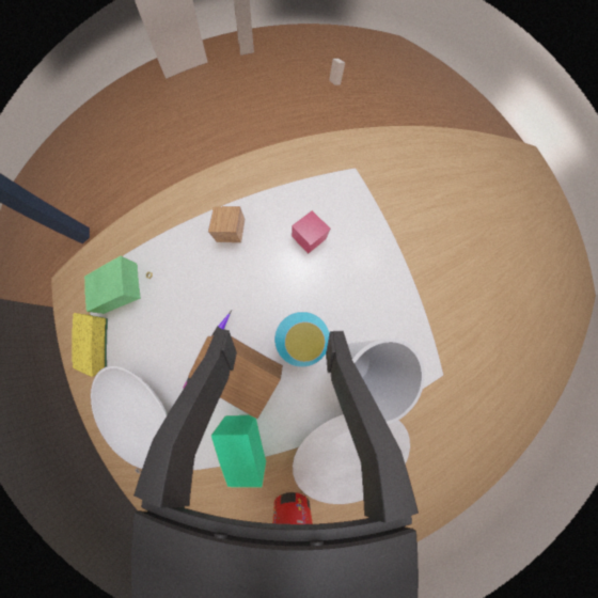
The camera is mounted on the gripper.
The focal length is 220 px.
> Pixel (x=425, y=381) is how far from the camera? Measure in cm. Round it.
26 centimeters
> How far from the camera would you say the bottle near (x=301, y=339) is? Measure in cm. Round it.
16 centimeters
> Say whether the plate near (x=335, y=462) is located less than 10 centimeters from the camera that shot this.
nope
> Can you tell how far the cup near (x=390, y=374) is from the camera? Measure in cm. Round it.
21 centimeters
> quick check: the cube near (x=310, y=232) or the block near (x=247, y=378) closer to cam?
the block
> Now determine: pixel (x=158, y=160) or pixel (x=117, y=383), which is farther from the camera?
pixel (x=158, y=160)
